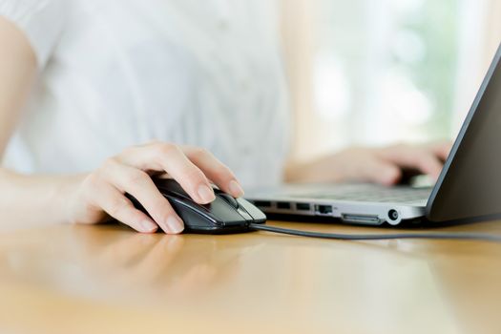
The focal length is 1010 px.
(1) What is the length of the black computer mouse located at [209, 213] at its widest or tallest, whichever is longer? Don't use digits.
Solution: Eleven centimetres
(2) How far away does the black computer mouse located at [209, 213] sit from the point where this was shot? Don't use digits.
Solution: Seventy-seven centimetres
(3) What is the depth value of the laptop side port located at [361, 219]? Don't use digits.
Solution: Eighty-two centimetres
